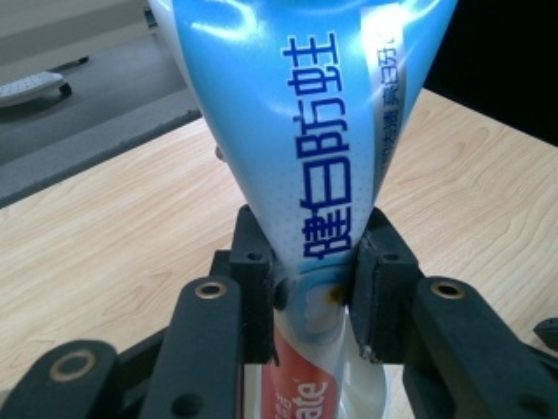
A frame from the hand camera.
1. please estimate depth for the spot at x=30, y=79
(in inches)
approx. 66.2 inches
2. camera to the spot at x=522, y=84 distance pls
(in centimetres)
approx. 111.3 centimetres
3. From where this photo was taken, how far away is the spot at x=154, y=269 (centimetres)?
approx. 32.0 centimetres
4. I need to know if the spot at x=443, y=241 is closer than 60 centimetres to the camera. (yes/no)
yes
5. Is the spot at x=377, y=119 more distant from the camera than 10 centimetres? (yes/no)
no
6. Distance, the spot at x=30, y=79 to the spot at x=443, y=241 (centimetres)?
approx. 196.4 centimetres
